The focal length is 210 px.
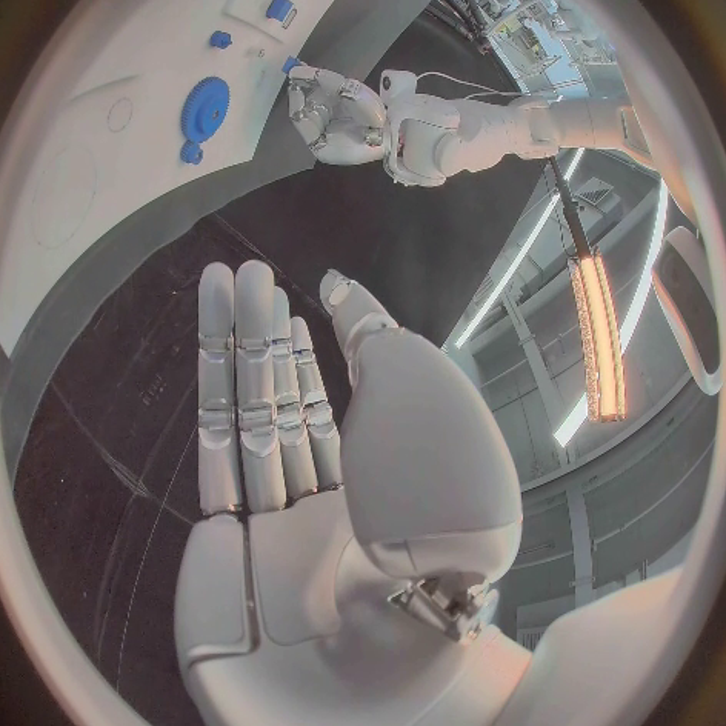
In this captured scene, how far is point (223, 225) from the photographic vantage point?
2.409ft

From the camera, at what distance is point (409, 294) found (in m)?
1.213

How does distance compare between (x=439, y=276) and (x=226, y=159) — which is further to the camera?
(x=439, y=276)

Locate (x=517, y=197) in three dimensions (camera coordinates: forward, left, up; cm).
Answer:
(100.5, -104.8, 89.1)

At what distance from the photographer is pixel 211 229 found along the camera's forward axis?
71.9 centimetres

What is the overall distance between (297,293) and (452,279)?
942 millimetres

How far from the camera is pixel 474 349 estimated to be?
10.318 ft

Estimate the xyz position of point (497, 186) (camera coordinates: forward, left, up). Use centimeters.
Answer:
(96.0, -84.4, 87.8)

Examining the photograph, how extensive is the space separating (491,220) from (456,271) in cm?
37.3

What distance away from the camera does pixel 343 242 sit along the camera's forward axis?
987mm

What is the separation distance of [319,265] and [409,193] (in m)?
0.560

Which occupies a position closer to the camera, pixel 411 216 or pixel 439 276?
pixel 411 216

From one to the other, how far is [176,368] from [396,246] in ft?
3.608

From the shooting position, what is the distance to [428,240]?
3.506 ft

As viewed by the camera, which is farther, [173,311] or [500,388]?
[500,388]

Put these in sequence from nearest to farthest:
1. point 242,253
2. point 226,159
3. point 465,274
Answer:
point 226,159 < point 242,253 < point 465,274

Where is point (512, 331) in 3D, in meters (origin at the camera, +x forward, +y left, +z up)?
(2.618, -2.232, 0.378)

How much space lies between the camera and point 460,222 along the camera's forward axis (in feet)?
3.423

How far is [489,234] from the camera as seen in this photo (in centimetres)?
110.4

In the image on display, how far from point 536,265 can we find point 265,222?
351.4cm

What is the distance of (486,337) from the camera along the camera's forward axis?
3.018m

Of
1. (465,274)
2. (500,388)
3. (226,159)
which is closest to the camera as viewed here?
(226,159)

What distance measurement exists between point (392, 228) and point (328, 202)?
1.151ft
